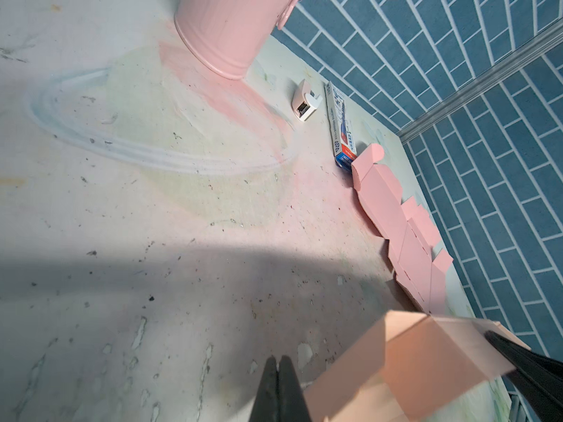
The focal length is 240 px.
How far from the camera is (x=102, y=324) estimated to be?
12.5 cm

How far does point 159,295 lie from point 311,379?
144 mm

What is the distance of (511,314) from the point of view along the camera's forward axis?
1.965ft

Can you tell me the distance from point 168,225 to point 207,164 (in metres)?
0.071

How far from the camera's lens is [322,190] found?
0.339 m

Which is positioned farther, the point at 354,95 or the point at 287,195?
the point at 354,95

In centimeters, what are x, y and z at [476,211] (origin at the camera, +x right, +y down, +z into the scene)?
(55.2, 0.4, 68.2)

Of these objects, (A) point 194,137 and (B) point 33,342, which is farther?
(A) point 194,137

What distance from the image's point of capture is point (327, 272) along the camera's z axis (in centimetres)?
27.3

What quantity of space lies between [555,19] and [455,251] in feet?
1.795

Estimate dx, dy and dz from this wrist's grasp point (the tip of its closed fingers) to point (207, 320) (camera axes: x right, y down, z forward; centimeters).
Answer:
(-5.0, 1.4, 7.3)

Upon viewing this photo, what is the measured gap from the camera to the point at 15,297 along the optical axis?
109 millimetres

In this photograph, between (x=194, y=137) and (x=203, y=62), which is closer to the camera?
(x=194, y=137)

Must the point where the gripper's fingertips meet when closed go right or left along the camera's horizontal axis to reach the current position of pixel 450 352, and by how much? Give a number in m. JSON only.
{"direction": "right", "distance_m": 0.098}

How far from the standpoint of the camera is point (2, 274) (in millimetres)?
110

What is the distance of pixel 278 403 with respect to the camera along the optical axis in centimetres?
6.5

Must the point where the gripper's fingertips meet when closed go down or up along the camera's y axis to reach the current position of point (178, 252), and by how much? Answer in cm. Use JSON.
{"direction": "up", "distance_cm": 3.0}

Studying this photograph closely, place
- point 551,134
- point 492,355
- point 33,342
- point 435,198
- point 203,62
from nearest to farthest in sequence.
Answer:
point 33,342 < point 492,355 < point 203,62 < point 551,134 < point 435,198

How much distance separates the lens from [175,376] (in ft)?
0.447

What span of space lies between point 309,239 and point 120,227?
186 mm

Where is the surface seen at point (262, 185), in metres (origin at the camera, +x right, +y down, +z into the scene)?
(-0.021, -0.025, 0.260)

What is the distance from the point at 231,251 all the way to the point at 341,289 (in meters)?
0.148

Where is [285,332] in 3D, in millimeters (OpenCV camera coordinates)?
(4, 100, 201)

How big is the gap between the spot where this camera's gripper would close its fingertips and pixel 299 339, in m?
0.129

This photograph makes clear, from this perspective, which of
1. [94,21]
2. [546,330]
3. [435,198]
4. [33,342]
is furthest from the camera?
[435,198]

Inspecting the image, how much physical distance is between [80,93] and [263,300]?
19.9 centimetres

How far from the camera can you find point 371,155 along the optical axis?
50.0 cm
